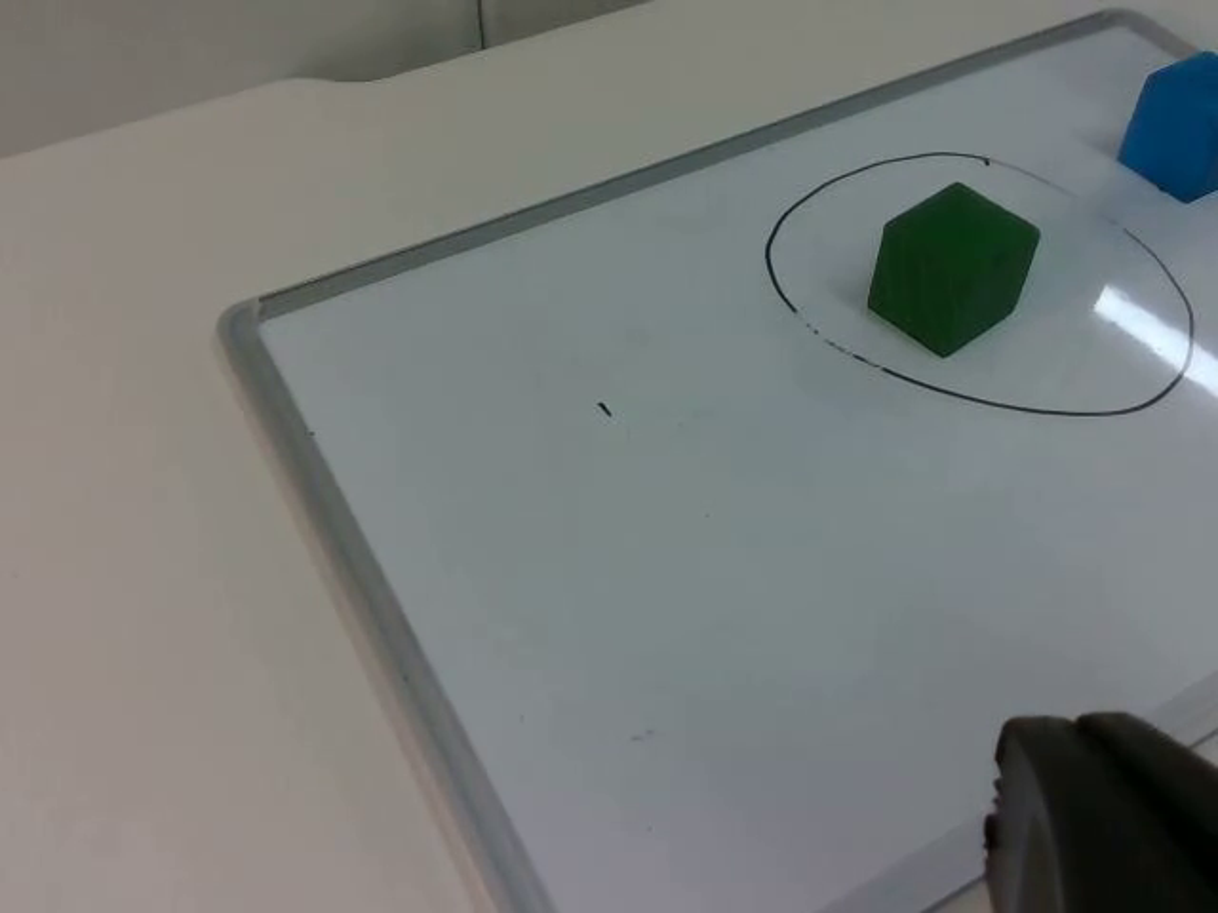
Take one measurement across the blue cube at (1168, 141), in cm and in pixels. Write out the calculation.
Real size ≈ 6.4 cm
Endpoints: (1168, 67), (1168, 193)
Apparent size = 193 − 67 = 126 px
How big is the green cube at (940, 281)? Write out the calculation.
Real size ≈ 6.8 cm
Endpoints: (910, 334), (989, 201)
Apparent size = √((989 − 910)² + (334 − 201)²) = 155 px
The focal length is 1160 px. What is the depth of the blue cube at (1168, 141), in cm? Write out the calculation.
Depth = focal length × real size / apparent size = 1160 × 6.4 / 126 = 58.9 cm
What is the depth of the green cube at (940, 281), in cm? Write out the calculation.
Depth = focal length × real size / apparent size = 1160 × 6.8 / 155 = 50.9 cm
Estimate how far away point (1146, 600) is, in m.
0.456
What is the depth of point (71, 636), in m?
0.451
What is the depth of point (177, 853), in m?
0.394
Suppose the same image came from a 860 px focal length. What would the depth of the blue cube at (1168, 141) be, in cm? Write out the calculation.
Depth = focal length × real size / apparent size = 860 × 6.4 / 126 = 43.7 cm
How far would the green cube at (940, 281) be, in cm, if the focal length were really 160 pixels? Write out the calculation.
Depth = focal length × real size / apparent size = 160 × 6.8 / 155 = 7.0 cm
